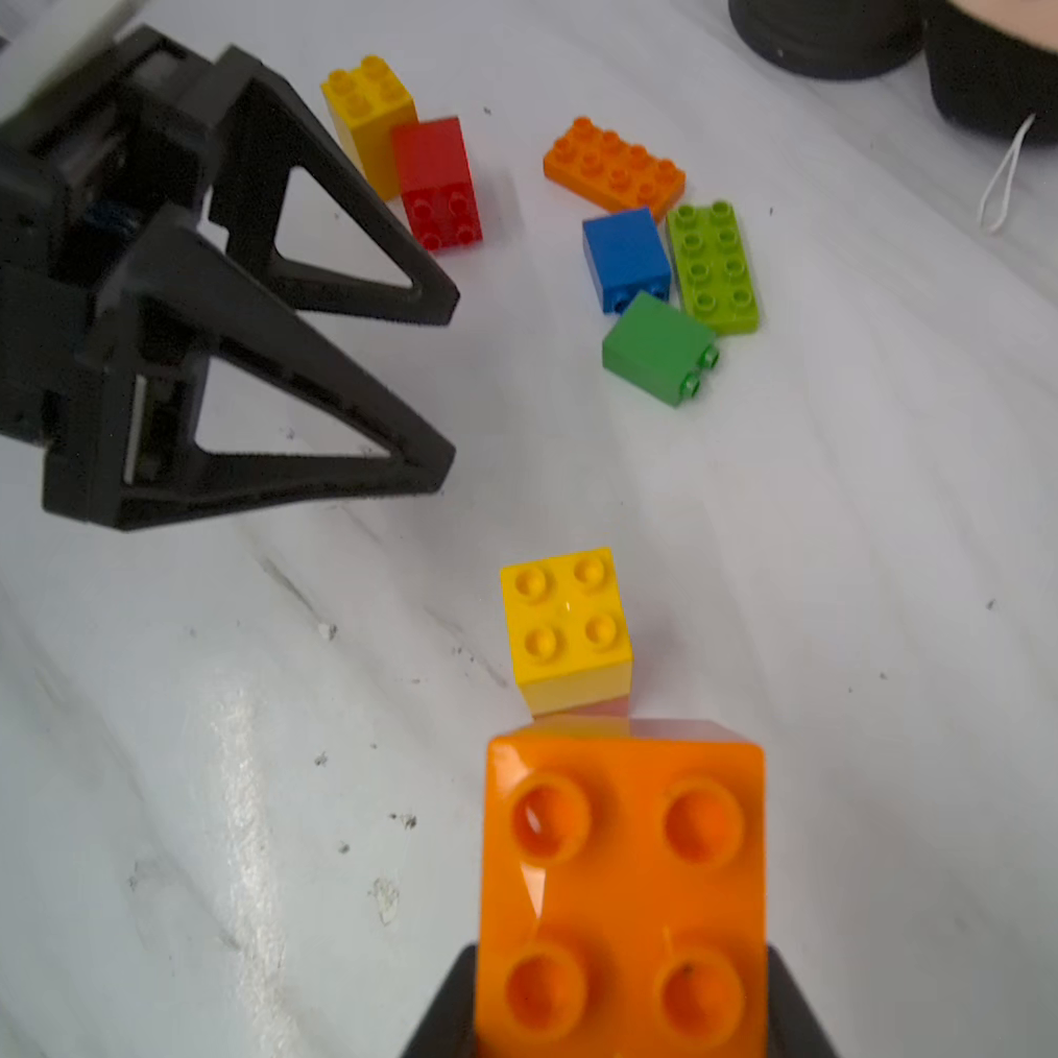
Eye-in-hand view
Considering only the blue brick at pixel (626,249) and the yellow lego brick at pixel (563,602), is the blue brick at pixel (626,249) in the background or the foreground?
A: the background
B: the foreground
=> A
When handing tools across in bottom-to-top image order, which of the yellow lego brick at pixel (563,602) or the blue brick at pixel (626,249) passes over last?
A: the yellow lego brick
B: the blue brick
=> B
